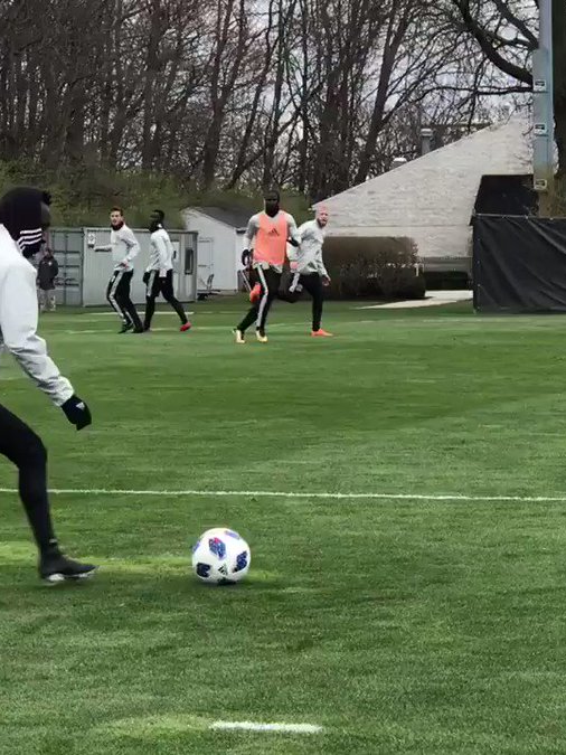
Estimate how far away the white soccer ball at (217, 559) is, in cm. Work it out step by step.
Edge pixels: (191, 555), (252, 556)
Physical size ≈ 23.6 cm
Size in pixels = √((252 - 191)² + (556 - 555)²) = 61 px
Focal length ≈ 1960 px
Depth = focal length · physical size / size in pixels = 1960 · 23.6 / 61 = 758.3 cm
